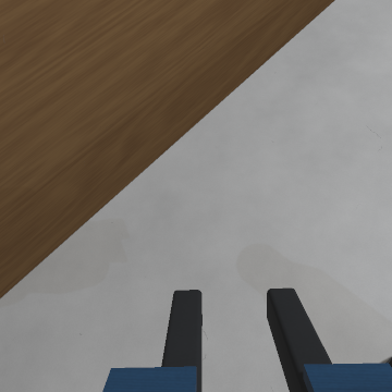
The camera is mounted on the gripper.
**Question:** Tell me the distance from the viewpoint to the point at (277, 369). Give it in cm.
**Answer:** Roughly 24.0 cm

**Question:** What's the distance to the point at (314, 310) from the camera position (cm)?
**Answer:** Roughly 25.6 cm

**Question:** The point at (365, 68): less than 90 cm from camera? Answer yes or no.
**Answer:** Yes

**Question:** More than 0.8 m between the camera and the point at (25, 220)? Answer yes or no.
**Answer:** No

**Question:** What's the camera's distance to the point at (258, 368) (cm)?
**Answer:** Roughly 24.2 cm

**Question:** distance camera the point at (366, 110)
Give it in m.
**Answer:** Roughly 0.339 m

